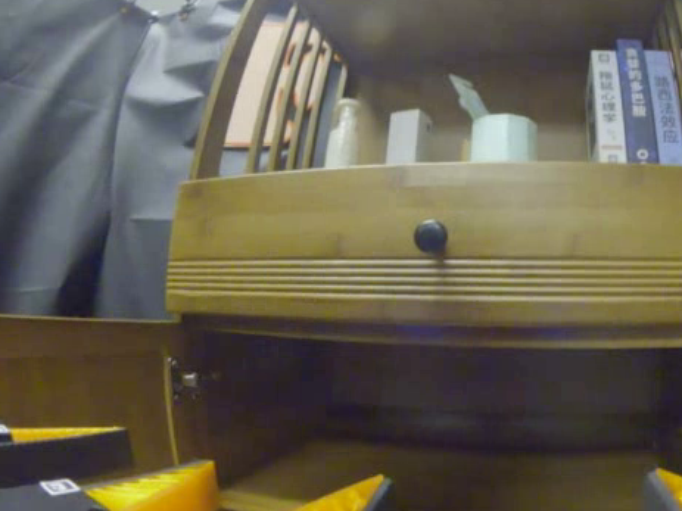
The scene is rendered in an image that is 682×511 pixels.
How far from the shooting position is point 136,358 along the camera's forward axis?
0.43 meters

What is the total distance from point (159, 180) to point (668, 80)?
969 millimetres

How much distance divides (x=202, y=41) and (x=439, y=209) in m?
0.96

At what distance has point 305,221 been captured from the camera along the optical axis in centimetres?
44.6

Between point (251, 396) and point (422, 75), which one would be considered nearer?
point (251, 396)

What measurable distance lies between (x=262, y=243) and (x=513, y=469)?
45.2cm

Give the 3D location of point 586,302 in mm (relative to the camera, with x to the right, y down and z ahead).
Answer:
(193, 42, 334)

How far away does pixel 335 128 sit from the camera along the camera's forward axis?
721mm

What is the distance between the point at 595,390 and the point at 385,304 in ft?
1.47

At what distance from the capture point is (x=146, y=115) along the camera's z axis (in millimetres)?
998

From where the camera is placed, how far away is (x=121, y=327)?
0.41m

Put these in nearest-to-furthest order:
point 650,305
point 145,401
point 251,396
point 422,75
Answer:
point 650,305 → point 145,401 → point 251,396 → point 422,75

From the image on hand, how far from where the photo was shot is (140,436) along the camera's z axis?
411mm

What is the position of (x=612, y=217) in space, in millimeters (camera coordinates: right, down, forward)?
(220, -39, 340)

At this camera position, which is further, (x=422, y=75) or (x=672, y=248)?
(x=422, y=75)

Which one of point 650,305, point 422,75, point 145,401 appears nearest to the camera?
point 650,305

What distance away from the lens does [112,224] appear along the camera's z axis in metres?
0.96

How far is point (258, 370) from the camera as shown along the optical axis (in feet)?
2.05

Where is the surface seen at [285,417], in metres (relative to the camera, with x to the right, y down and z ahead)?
(-0.097, 0.265, 0.671)

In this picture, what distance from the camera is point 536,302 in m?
0.35

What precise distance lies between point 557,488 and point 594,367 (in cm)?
25.6

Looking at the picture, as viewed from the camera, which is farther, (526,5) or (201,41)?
(201,41)

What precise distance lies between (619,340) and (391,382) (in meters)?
0.49
